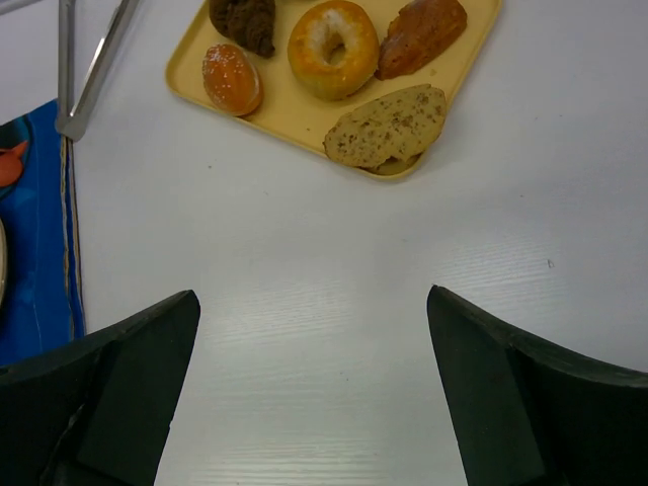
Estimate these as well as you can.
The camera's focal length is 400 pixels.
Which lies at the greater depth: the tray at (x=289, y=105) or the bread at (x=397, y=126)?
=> the tray
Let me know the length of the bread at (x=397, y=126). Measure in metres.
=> ~0.106 metres
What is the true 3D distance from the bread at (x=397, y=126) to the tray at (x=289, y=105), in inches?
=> ~5.0 inches
